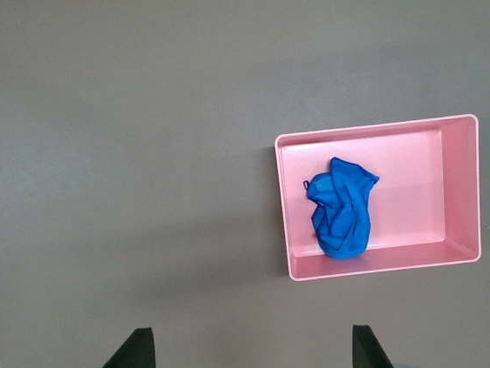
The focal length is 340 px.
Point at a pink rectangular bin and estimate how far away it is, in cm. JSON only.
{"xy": [425, 206], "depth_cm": 64.5}
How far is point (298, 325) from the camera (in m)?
0.683
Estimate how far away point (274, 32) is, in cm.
59.3
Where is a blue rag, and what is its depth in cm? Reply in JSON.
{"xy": [340, 191], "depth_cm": 61.7}
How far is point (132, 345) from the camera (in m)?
0.131
